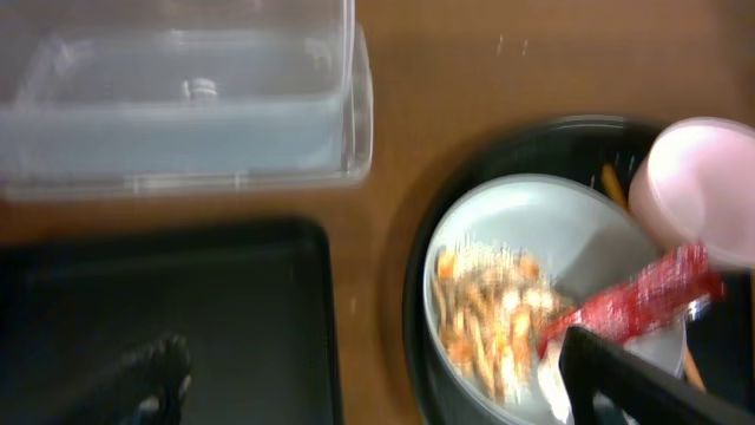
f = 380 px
If you guide a person facing the camera toward the red wrapper by clock directions, with 12 straight ahead, is it closer to 9 o'clock or 3 o'clock?
9 o'clock

Should someone who says the red wrapper appears left of the gripper in the wrist camera view be corrected?
Yes

